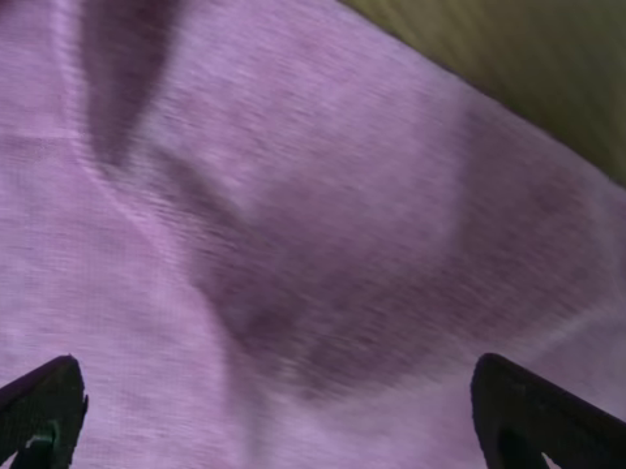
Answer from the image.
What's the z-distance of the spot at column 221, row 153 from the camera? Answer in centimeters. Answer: 14.4 cm from the camera.
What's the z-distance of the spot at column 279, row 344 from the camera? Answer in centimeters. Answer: 15.7 cm from the camera.
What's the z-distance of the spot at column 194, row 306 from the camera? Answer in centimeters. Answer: 14.9 cm from the camera.
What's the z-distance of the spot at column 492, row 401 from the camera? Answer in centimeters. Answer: 8.8 cm from the camera.
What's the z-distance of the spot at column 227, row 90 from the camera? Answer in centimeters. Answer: 14.1 cm from the camera.
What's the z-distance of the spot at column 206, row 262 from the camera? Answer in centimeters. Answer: 14.8 cm from the camera.
